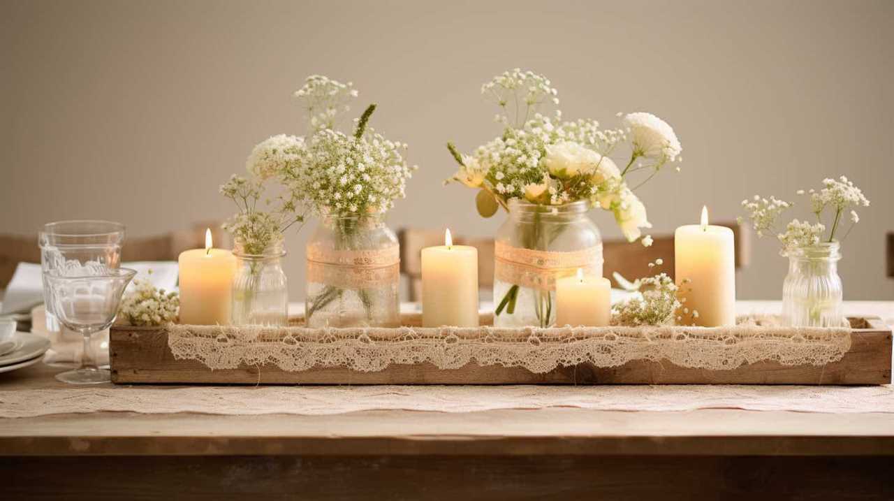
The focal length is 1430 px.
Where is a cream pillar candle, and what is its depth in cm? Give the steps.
Position in the image: (706, 273)
Opposite edges: (702, 208), (712, 325)
Apparent size = sqrt((712 - 702)^2 + (325 - 208)^2) = 117 px
True size ≈ 13.1 cm
Depth = focal length * true size / apparent size = 1430 * 13.1 / 117 = 160.1 cm
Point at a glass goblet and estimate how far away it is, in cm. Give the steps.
Position in the image: (88, 311)
Opposite edges: (82, 383), (91, 267)
Apparent size = sqrt((91 - 82)^2 + (383 - 267)^2) = 116 px
True size ≈ 12.6 cm
Depth = focal length * true size / apparent size = 1430 * 12.6 / 116 = 155.3 cm
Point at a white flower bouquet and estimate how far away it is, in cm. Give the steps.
Position in the image: (561, 163)
Opposite edges: (452, 156), (677, 168)
Apparent size = sqrt((677 - 452)^2 + (168 - 156)^2) = 225 px
True size ≈ 24.9 cm
Depth = focal length * true size / apparent size = 1430 * 24.9 / 225 = 158.3 cm
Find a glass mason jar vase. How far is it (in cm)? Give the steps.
Position in the image: (541, 259)
Opposite edges: (499, 325), (577, 201)
Apparent size = sqrt((577 - 499)^2 + (325 - 201)^2) = 146 px
True size ≈ 16.2 cm
Depth = focal length * true size / apparent size = 1430 * 16.2 / 146 = 158.7 cm
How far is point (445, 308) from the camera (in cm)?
160.1
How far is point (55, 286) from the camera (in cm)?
154.6
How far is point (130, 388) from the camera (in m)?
1.55
